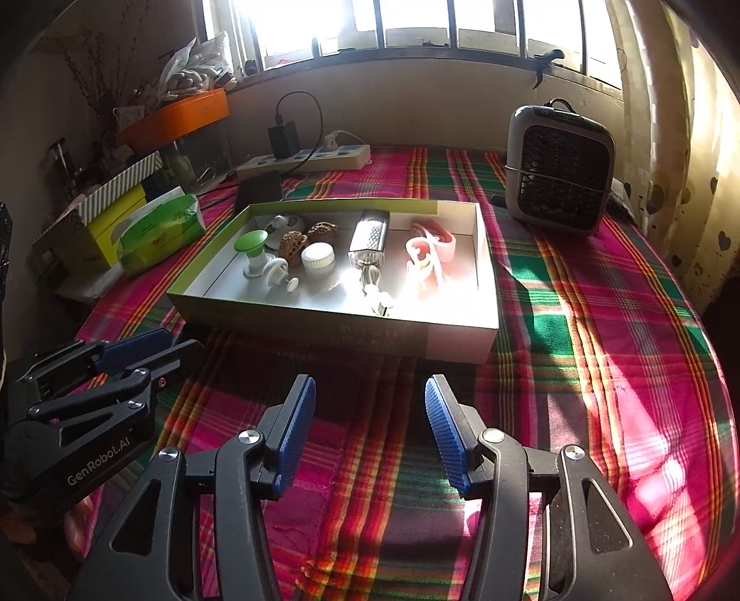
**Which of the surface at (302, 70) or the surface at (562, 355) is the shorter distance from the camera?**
The surface at (562, 355)

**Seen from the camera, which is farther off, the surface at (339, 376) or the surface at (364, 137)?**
The surface at (364, 137)

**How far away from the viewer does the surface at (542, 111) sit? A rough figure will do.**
7 inches

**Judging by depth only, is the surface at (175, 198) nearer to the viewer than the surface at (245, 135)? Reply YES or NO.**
YES

